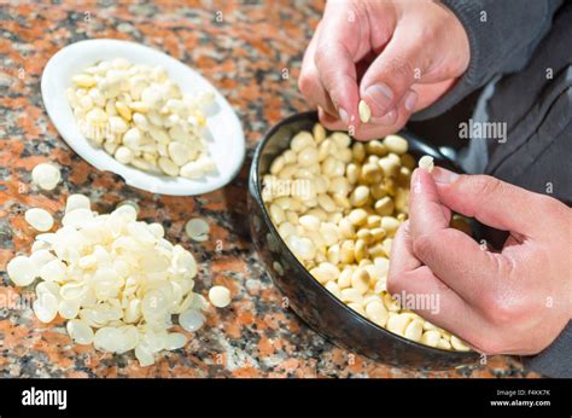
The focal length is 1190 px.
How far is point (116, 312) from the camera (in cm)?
76.9
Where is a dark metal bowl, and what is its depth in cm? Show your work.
Location: (311, 289)
Edges: (256, 149), (401, 366)
Apparent size = √((401 - 256)² + (366 - 149)²) = 261 px
Real size ≈ 17.3 cm
Depth = focal length × real size / apparent size = 1190 × 17.3 / 261 = 78.9 cm
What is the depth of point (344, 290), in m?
0.816
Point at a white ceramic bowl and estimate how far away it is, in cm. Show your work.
Location: (177, 73)
Edges: (45, 68), (240, 164)
Apparent size = √((240 - 45)² + (164 - 68)²) = 217 px
Real size ≈ 16.1 cm
Depth = focal length × real size / apparent size = 1190 × 16.1 / 217 = 88.3 cm
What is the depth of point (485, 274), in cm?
72.3
